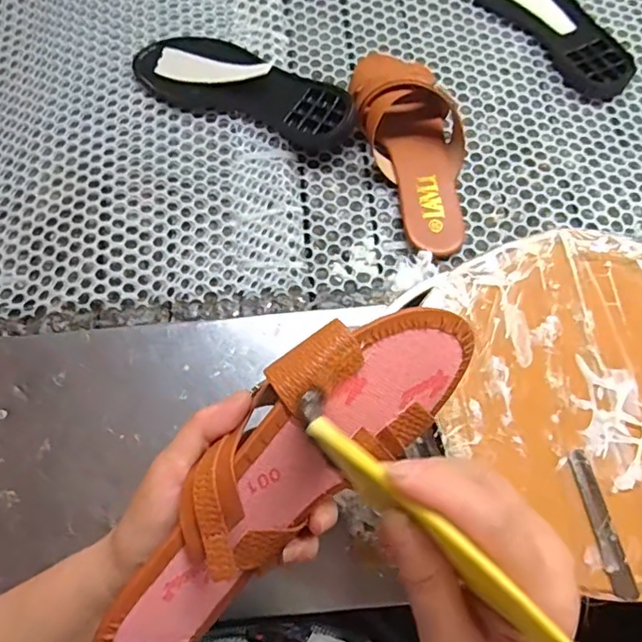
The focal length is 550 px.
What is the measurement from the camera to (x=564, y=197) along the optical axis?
1.758ft

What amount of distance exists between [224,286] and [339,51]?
309mm

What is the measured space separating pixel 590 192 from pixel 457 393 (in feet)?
0.943

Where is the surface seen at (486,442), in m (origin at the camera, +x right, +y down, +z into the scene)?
(0.112, 0.082, 0.373)

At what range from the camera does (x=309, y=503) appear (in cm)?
28.6

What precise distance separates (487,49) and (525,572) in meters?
0.587

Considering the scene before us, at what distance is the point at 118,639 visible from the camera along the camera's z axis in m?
0.255

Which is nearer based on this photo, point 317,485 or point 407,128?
point 317,485

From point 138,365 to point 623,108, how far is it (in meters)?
0.560

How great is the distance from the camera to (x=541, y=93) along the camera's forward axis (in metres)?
0.594

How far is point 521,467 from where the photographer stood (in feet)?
1.201

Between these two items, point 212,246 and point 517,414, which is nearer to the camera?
point 517,414

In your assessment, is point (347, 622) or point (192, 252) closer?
point (347, 622)

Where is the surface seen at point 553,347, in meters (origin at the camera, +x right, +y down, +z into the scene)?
(0.166, 0.019, 0.391)

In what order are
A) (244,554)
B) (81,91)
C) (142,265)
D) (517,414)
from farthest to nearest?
(81,91) → (142,265) → (517,414) → (244,554)

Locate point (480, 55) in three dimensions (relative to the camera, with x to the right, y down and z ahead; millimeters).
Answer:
(178, -298, 614)

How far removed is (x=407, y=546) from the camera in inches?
8.57

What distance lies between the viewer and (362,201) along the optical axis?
0.545m

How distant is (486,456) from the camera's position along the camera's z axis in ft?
1.214

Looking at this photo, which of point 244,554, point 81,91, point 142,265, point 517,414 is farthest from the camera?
point 81,91

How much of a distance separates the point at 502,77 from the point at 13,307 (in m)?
0.555

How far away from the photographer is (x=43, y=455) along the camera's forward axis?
1.479ft

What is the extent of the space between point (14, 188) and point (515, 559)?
0.566m
